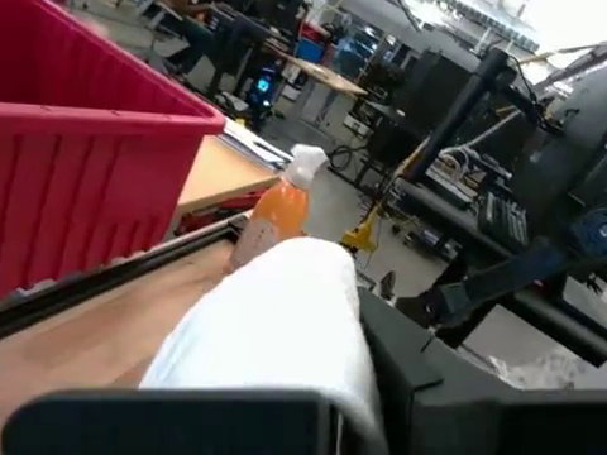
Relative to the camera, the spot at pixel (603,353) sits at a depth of 103.5cm.
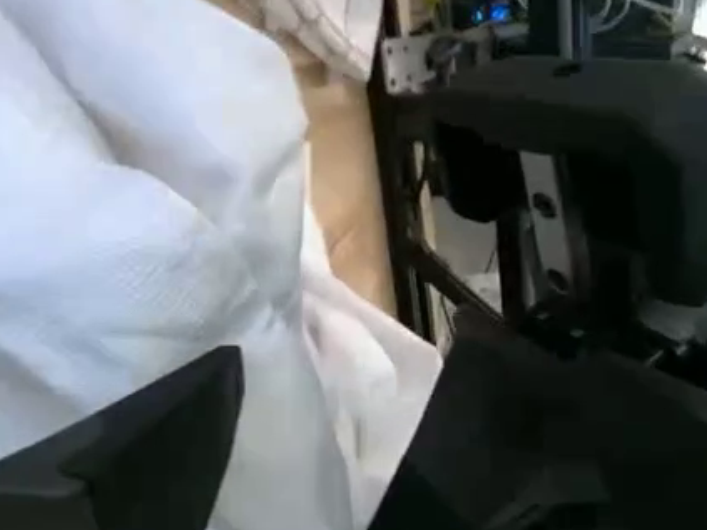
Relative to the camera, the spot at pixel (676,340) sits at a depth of 11.5cm.
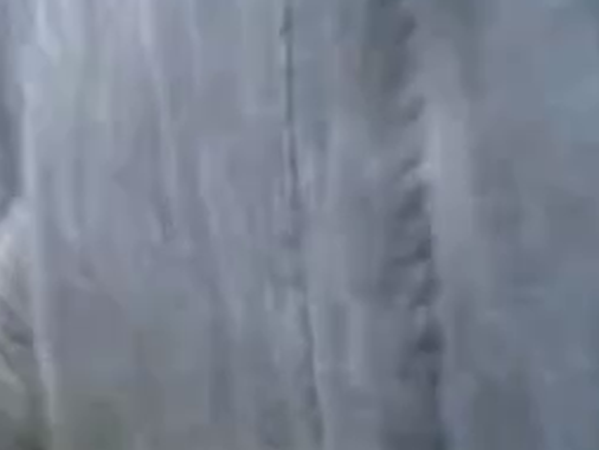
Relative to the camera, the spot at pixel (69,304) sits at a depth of 6.9cm.
